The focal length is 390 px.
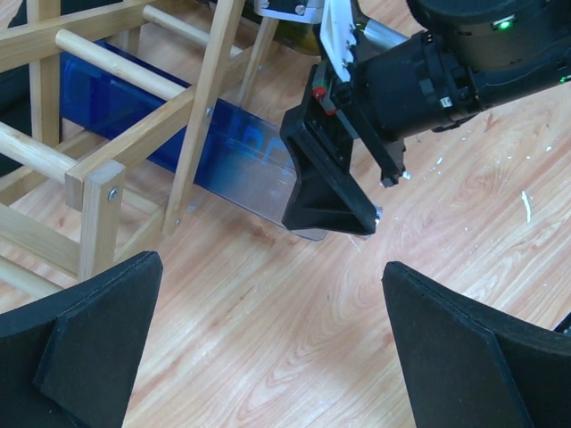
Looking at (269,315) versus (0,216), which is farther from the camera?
(269,315)

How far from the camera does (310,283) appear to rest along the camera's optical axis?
1.318 ft

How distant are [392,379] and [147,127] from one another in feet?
1.122

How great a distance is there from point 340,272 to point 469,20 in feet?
0.938

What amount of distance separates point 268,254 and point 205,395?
0.510 feet

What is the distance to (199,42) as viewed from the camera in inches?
13.03

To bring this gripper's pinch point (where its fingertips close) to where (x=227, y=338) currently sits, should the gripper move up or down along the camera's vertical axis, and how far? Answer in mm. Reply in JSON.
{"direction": "down", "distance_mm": 107}

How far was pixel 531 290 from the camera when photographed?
1.361 ft

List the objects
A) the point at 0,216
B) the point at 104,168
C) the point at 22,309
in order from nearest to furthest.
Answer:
1. the point at 22,309
2. the point at 104,168
3. the point at 0,216

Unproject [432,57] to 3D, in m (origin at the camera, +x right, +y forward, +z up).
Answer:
(0.081, 0.215, 0.086)

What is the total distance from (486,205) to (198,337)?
0.337 metres

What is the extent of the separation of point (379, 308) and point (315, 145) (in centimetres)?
24.7

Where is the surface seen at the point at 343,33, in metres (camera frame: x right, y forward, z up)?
(0.035, 0.231, 0.108)

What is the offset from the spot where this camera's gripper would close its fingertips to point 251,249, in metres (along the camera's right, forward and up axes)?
(-0.030, 0.253, -0.017)

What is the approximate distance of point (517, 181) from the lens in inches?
16.86

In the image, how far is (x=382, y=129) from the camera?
0.244m

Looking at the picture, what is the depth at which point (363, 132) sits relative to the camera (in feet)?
0.777

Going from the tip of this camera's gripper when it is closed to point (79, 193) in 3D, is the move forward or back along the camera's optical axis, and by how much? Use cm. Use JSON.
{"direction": "forward", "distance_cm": 1.9}

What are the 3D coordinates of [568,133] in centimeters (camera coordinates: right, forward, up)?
(31.7, 43.9, 9.0)

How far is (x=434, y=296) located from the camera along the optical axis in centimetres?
10.4

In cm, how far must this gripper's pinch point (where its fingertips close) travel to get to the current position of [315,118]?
10.2

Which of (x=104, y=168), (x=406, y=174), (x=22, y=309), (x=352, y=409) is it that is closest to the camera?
(x=22, y=309)

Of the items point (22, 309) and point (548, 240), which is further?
point (548, 240)

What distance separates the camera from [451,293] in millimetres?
109

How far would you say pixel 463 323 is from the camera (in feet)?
0.285

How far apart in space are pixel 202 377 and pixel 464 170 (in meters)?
0.353
